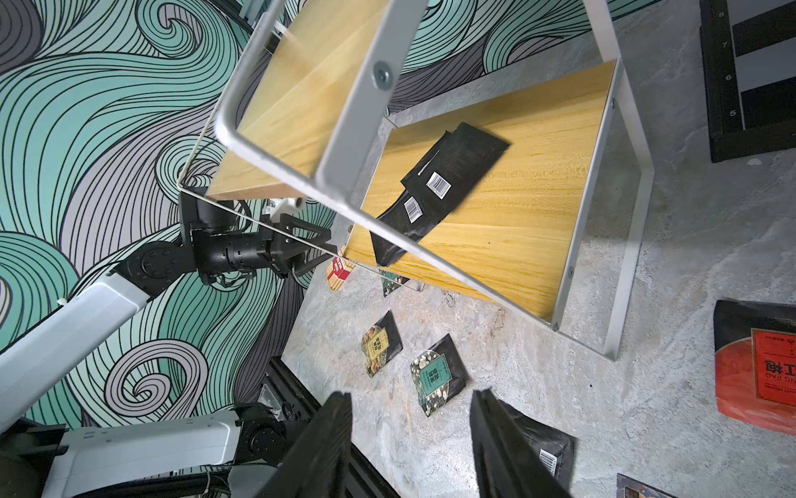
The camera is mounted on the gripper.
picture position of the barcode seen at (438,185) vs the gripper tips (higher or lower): higher
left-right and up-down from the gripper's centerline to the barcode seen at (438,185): right by 3.2 cm, then up by 1.0 cm
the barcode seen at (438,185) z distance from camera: 28.9 cm
